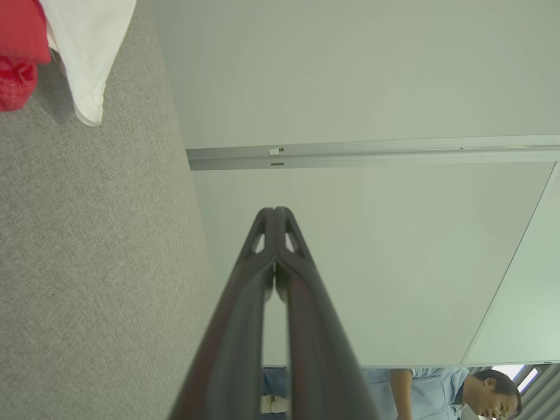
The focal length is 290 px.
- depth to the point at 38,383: 0.156 meters
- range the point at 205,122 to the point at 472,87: 0.606 meters
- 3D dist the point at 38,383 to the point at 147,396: 0.146 meters
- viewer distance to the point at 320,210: 0.823 meters
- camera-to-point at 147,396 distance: 0.276 meters
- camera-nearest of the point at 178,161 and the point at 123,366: The point at 123,366
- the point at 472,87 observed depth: 0.613 meters
